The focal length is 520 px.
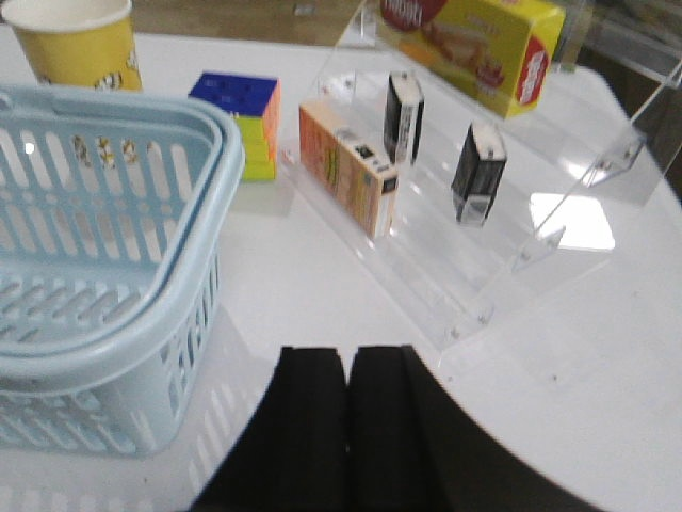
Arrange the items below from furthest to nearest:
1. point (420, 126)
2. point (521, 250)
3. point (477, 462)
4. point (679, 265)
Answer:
point (679, 265) → point (420, 126) → point (521, 250) → point (477, 462)

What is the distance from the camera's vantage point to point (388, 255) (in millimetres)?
529

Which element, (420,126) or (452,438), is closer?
(452,438)

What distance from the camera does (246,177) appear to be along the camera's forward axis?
0.594 m

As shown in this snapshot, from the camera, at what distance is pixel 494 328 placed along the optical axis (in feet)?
1.551

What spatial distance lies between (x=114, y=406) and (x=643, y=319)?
0.449 m

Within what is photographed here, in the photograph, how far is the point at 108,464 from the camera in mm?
372

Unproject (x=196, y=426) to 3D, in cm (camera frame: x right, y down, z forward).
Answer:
(-10.6, 13.6, 39.5)

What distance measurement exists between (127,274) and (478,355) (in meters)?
0.320

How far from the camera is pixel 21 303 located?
0.458 m

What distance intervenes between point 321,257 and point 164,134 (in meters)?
0.202

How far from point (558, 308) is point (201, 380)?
32.6 centimetres

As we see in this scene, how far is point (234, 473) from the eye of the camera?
74mm

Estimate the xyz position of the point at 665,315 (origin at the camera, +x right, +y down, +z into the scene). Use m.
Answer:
(0.304, 0.066, 0.491)

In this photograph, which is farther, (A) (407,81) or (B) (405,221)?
(B) (405,221)

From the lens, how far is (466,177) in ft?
1.412

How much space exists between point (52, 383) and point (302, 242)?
0.330 metres

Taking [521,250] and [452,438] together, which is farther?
[521,250]

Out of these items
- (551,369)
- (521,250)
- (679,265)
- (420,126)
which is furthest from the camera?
(679,265)

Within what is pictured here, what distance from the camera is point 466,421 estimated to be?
8.5 cm

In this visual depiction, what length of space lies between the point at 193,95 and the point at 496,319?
1.257ft

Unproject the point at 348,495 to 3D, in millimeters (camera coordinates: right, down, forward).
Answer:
(2, 36, 75)

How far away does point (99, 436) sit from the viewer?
331mm
